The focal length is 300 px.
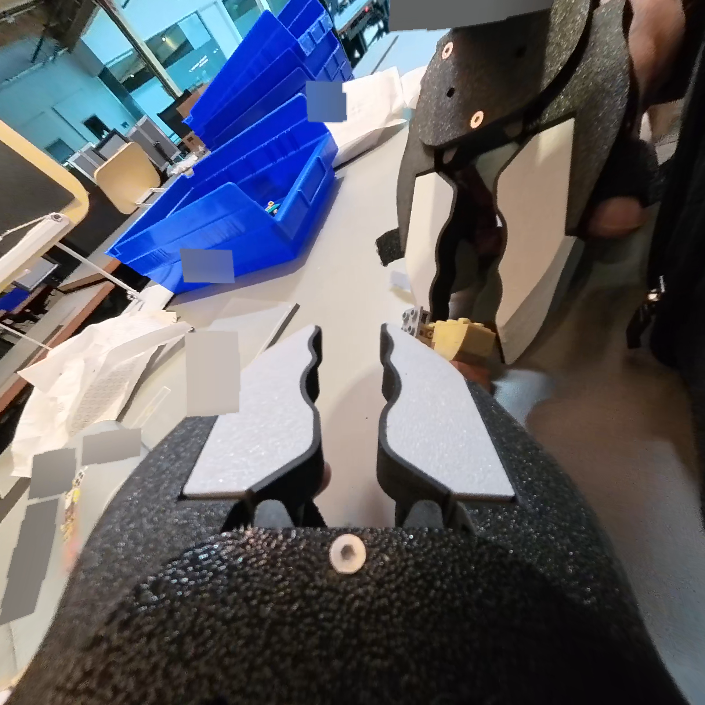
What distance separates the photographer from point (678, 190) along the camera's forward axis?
0.365ft

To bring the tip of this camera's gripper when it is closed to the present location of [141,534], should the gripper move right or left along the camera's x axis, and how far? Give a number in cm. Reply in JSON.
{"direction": "left", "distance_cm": 3.9}

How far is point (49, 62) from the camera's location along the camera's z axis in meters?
4.672

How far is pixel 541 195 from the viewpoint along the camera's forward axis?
0.114 meters

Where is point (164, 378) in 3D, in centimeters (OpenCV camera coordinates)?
(-21.8, 3.0, 34.3)

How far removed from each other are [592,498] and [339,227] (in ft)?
1.080

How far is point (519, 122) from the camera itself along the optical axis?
11.9cm

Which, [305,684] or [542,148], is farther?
[542,148]

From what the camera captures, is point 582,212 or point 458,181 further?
point 458,181

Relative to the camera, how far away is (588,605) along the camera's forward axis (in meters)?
0.047

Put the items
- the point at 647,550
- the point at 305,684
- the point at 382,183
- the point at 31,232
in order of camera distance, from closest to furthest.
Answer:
1. the point at 305,684
2. the point at 647,550
3. the point at 382,183
4. the point at 31,232

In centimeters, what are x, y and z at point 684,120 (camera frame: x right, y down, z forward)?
(11.7, -8.2, 10.4)

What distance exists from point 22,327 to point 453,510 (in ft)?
14.692

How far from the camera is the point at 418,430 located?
76 mm

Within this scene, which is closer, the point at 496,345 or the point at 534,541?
the point at 534,541

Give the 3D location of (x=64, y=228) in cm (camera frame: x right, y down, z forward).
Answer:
(-45.0, -19.4, 46.2)

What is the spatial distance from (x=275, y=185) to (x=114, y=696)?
0.558 metres

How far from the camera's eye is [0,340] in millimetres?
1867

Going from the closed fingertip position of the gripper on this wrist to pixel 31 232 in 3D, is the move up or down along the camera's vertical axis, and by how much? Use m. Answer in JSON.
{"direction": "up", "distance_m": 0.162}

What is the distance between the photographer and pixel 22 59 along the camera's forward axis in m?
4.442

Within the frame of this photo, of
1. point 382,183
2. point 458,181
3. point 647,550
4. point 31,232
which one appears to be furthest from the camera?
point 31,232

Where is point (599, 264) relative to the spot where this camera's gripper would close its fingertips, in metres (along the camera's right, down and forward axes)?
(0.142, -0.040, 0.027)

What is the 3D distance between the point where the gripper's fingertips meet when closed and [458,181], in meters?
0.100

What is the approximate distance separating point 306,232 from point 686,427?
36.9 centimetres

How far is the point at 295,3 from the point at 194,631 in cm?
90.8

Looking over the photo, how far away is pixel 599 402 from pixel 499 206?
3.86 inches

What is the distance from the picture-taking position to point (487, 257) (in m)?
0.203
